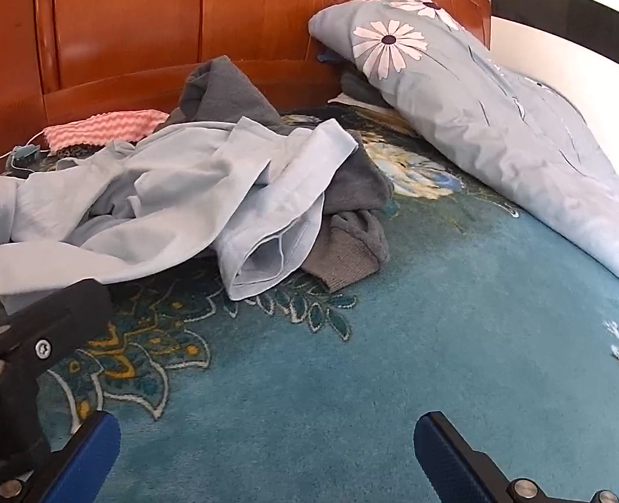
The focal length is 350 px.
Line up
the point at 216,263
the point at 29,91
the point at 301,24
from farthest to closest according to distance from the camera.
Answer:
the point at 301,24
the point at 29,91
the point at 216,263

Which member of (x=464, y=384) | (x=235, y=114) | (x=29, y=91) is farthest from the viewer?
(x=29, y=91)

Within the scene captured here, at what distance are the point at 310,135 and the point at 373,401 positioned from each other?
21.2 cm

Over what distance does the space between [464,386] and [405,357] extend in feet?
0.142

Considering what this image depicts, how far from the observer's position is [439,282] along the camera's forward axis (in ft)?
0.927

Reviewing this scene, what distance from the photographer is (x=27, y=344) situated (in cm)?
6.3

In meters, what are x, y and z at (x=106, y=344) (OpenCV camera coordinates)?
(-0.121, 0.053, 0.179)

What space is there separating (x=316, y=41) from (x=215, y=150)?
563 mm

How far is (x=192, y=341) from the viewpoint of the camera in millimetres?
194

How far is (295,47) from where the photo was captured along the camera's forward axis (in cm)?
68.6

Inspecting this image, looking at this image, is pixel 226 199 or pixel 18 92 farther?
pixel 18 92

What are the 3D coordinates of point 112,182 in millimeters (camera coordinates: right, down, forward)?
(-163, -65, 260)

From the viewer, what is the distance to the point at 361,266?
0.265 meters

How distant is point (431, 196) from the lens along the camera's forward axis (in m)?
0.444

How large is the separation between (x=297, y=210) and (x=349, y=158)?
0.097 m

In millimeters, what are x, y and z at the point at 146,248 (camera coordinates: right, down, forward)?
(-98, -4, 196)

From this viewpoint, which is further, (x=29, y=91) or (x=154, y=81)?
(x=154, y=81)

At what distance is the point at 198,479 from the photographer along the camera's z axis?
125mm

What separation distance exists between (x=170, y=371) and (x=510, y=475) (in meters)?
0.202

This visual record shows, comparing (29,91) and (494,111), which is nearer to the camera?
(29,91)

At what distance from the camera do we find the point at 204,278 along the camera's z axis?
0.798ft

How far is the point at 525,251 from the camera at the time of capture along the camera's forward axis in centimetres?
36.5

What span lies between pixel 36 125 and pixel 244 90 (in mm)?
385
